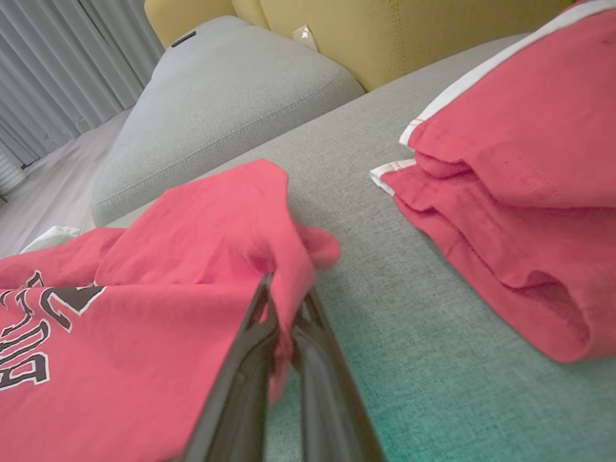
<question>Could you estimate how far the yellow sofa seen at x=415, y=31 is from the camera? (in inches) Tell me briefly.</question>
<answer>Its depth is about 18.6 in.</answer>
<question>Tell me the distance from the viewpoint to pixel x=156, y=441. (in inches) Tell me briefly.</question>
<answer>4.8 in.</answer>
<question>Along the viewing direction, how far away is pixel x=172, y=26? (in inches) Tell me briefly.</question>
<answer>91.3 in, roughly.</answer>
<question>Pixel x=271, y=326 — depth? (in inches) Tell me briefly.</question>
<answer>Maybe 3.2 in.</answer>
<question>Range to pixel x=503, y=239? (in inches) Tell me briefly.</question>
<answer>About 5.6 in.</answer>
